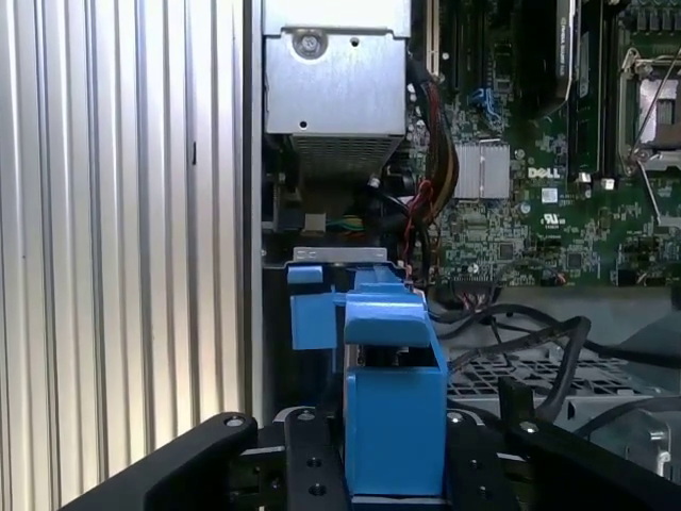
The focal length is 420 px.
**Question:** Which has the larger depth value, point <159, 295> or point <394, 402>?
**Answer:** Point <159, 295>.

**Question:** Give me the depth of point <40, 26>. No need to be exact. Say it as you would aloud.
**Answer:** Thirty-three centimetres.

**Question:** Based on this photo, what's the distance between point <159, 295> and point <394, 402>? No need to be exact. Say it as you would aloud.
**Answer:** Twenty-nine centimetres.

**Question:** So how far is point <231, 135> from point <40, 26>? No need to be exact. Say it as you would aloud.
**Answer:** Seventeen centimetres.

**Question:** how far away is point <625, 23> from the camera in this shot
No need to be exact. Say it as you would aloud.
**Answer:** Thirty-four centimetres.

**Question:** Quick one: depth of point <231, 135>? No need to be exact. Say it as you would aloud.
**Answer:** Thirty-four centimetres.

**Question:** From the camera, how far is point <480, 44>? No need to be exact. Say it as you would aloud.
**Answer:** Thirty-three centimetres.

